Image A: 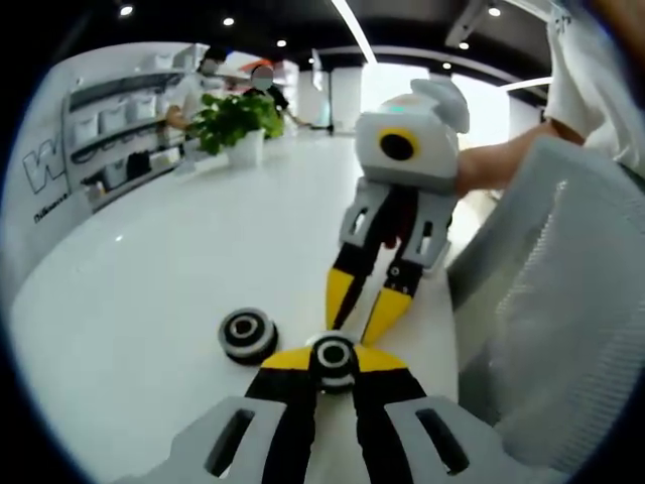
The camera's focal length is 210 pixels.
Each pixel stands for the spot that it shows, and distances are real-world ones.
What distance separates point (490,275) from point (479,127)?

4.801 m

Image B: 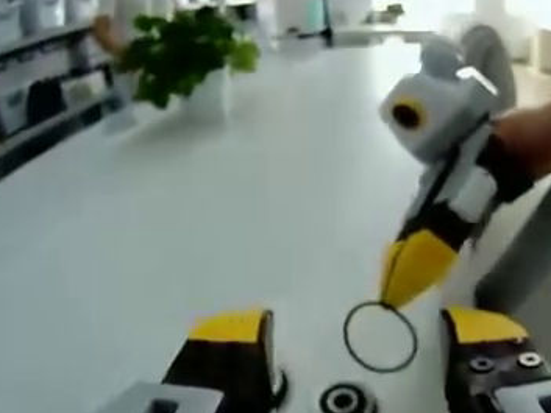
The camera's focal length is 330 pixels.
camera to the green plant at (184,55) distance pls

0.693 m

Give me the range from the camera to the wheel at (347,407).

0.189 m

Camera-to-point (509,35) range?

3.543 m

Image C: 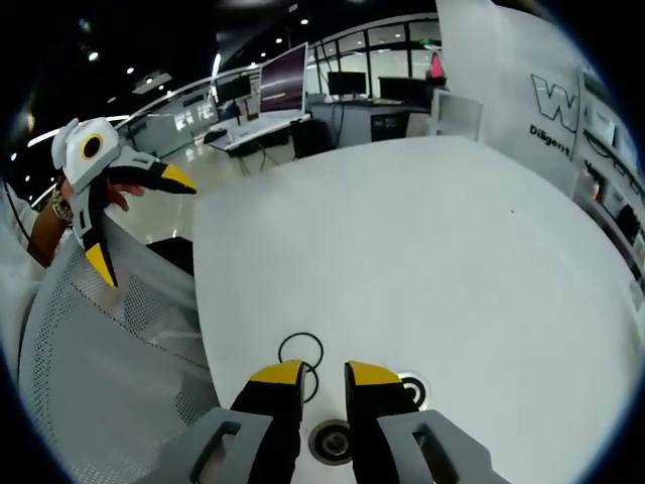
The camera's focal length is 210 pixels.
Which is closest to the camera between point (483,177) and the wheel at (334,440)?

the wheel at (334,440)

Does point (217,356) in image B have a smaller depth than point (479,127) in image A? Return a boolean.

true

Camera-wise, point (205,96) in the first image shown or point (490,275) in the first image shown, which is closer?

point (490,275) in the first image shown

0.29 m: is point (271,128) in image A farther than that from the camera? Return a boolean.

true

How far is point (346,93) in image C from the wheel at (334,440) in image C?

2.938 m

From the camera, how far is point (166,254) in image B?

0.399 m

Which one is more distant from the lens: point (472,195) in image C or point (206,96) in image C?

point (206,96) in image C

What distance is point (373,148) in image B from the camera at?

0.542 m

